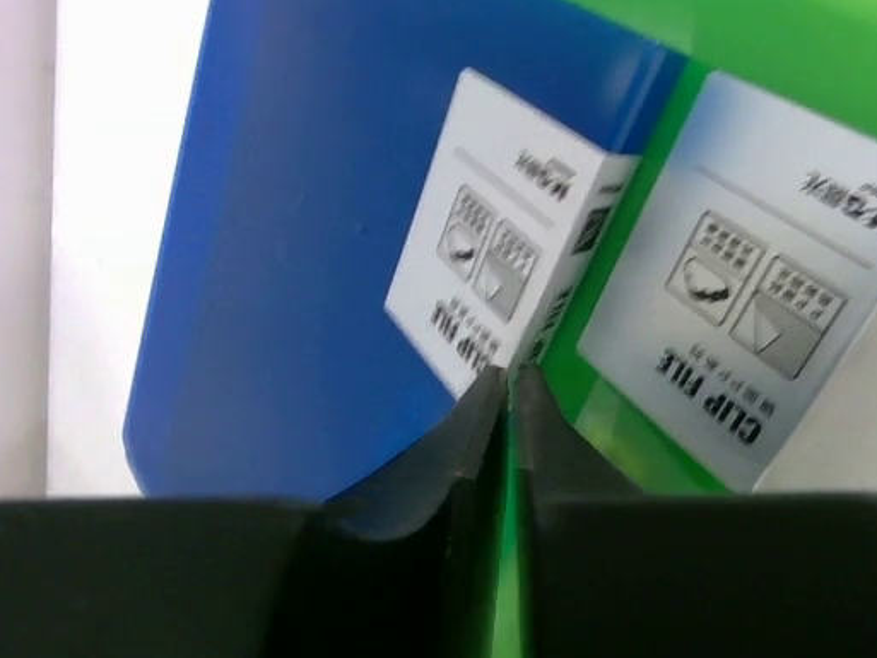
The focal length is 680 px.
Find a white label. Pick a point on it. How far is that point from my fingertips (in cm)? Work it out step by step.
Where the fingertips would meet: at (513, 378), depth ≈ 14.9 cm
White label: at (778, 226), depth ≈ 13.6 cm
Ahead = object depth - fingertip depth = 13.6 - 14.9 = -1.3 cm
Right of the fingertips ≈ 5.4 cm
Down from the fingertips ≈ -3.2 cm
Straight-line distance = sqrt(ahead^2 + right^2 + down^2) = sqrt((-1.3)^2 + 5.4^2 + (-3.2)^2) = 6.4 cm
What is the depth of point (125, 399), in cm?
38.4
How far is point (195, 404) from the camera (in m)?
0.302
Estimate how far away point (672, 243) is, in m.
0.150
